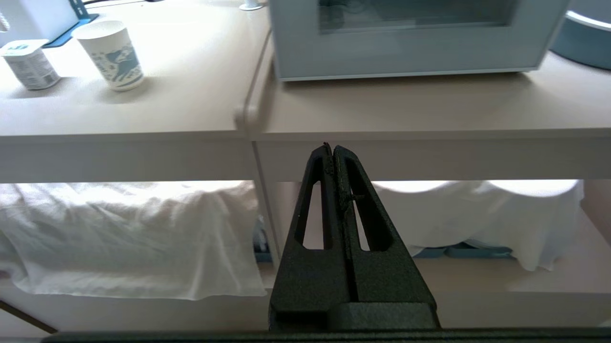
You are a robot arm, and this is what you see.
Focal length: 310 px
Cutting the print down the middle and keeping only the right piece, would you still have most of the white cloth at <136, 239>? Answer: no
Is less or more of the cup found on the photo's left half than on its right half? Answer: more
